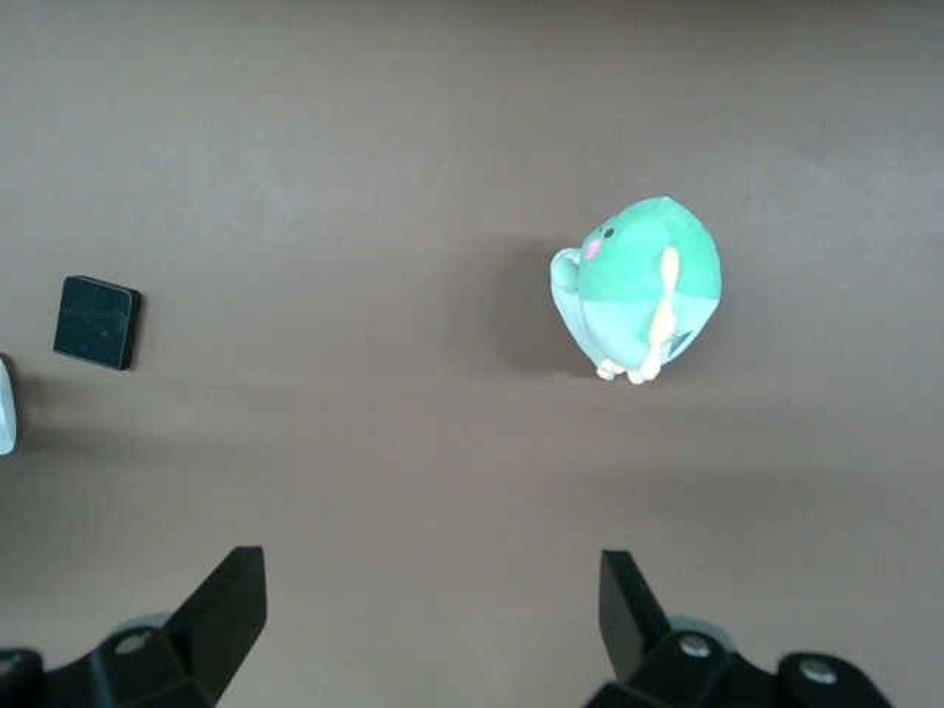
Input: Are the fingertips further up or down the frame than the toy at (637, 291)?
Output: down
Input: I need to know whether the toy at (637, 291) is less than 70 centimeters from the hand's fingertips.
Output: yep
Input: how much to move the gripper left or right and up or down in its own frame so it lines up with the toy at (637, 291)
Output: right: 12.6 centimeters, up: 7.7 centimeters
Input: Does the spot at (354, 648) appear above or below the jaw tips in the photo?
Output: below
